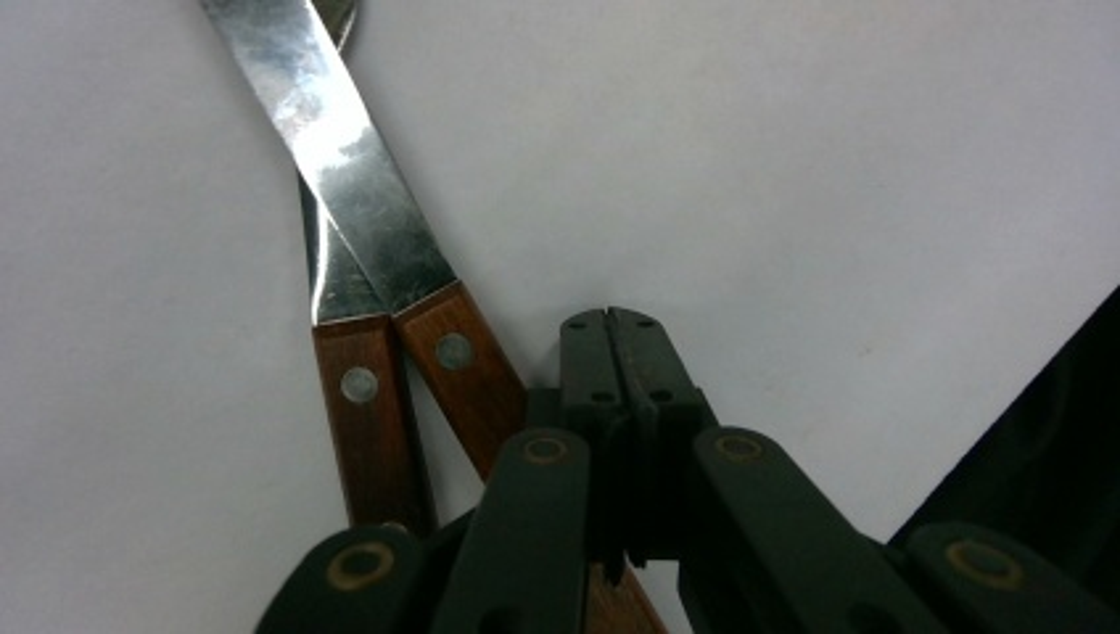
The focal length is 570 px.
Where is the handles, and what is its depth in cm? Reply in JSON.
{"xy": [455, 373], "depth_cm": 9.6}
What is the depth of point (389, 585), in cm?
5.1
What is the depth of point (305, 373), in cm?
10.0
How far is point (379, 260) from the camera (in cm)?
9.7
